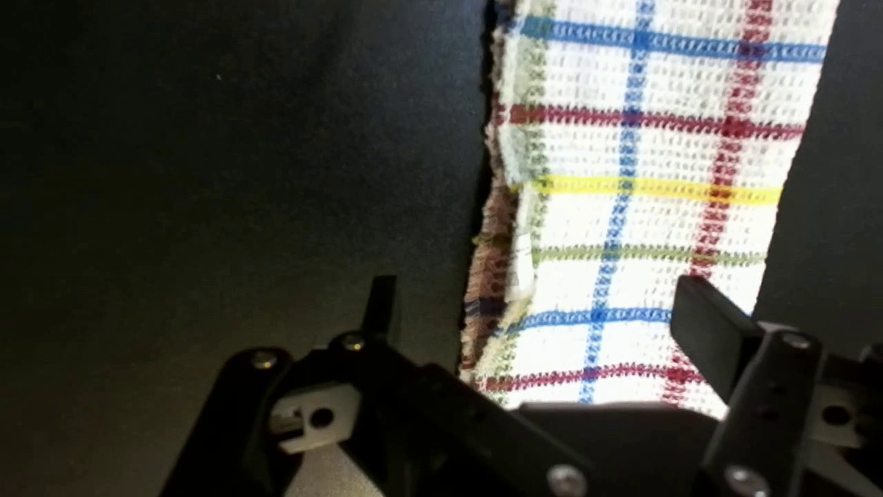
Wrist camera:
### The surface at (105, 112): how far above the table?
around 0.000 meters

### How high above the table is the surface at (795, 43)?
around 0.022 meters

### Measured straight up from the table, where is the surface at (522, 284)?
around 0.019 meters

